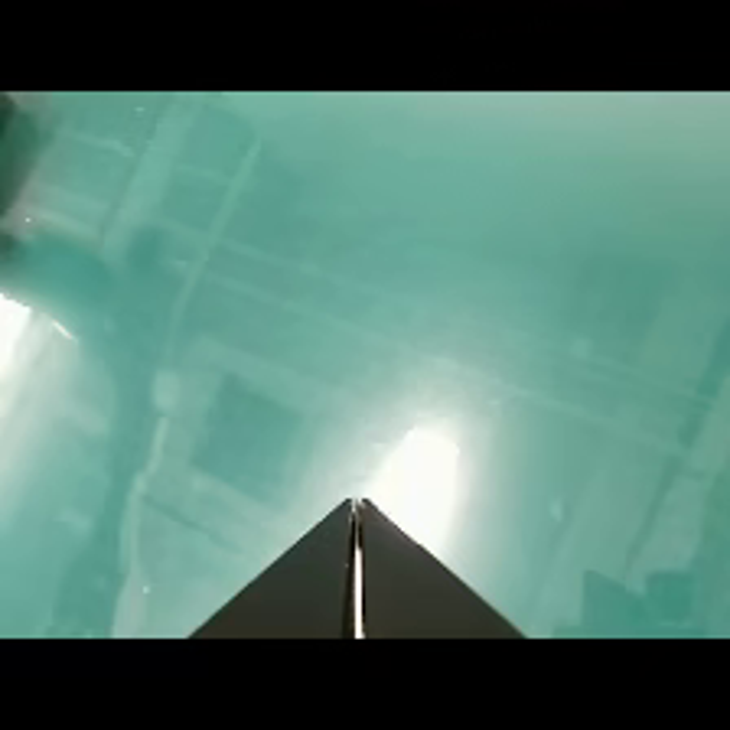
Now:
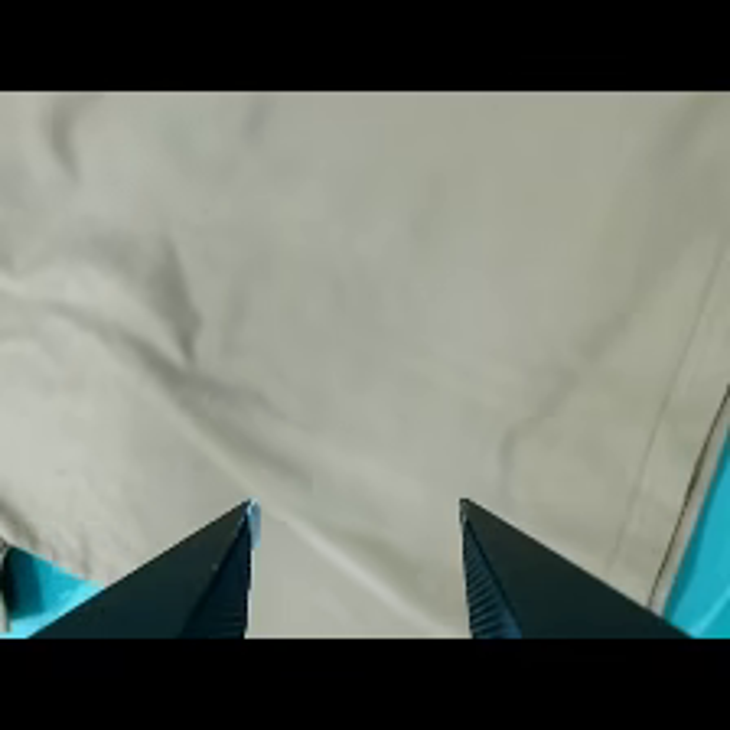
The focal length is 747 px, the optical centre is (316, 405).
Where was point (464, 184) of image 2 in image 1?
out of view
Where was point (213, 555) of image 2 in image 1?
on the gripper
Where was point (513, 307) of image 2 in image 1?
out of view
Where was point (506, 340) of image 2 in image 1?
out of view
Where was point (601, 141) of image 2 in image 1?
out of view
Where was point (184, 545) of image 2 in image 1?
on the gripper
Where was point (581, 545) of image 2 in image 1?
out of view
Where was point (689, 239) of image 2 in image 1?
out of view
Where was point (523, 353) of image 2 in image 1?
out of view
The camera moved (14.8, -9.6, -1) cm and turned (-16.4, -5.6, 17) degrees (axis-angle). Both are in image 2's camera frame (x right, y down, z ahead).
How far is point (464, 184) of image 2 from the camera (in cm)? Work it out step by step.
Same point in image 1: out of view, so can't triangulate
Estimated depth ≈ 32.8 cm
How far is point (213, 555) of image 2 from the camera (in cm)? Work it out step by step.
Same point in image 1: it moves with the camera, so can't triangulate
Estimated depth ≈ 13.5 cm
